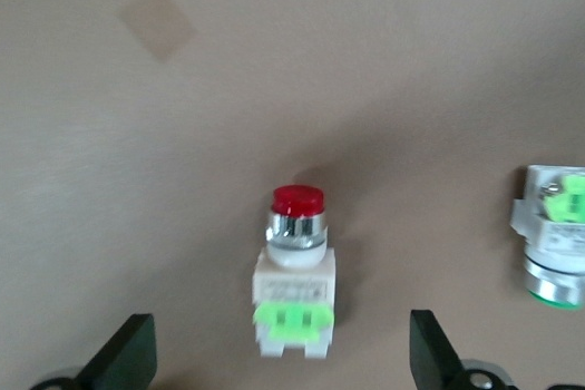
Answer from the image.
Lining my fingers up with the button @ 296,270 takes a sideways move of 3 millimetres right.
The axial distance from the jaws to the button @ 296,270 is 31 millimetres.
